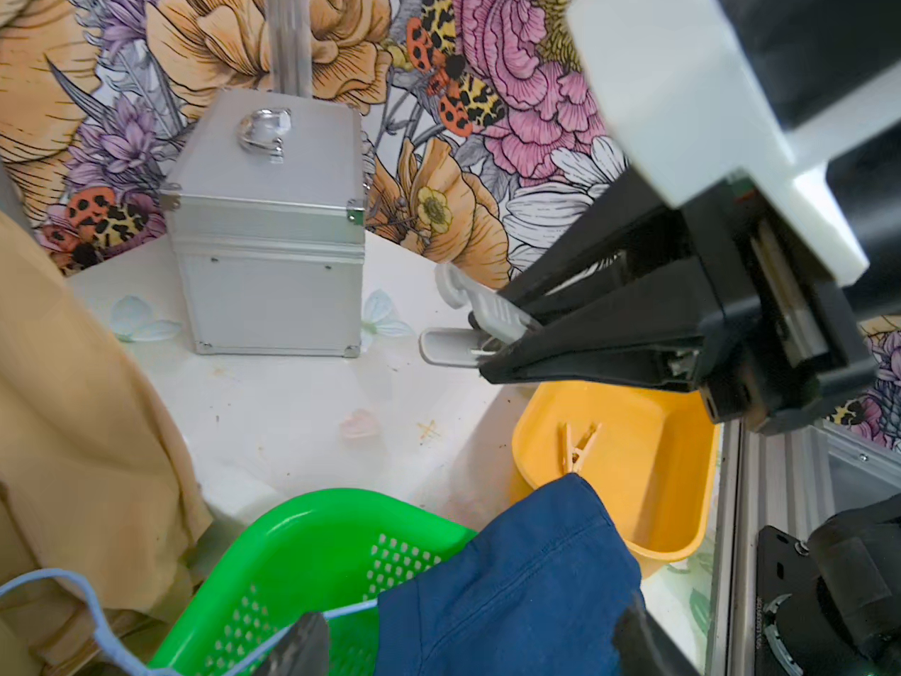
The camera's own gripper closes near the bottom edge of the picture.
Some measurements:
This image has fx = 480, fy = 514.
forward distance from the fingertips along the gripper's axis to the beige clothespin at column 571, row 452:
321 mm
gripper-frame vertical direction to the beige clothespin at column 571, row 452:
down
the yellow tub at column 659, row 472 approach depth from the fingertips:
327 mm
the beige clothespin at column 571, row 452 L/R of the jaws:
right
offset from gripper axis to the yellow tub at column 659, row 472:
right by 184 mm, down by 219 mm
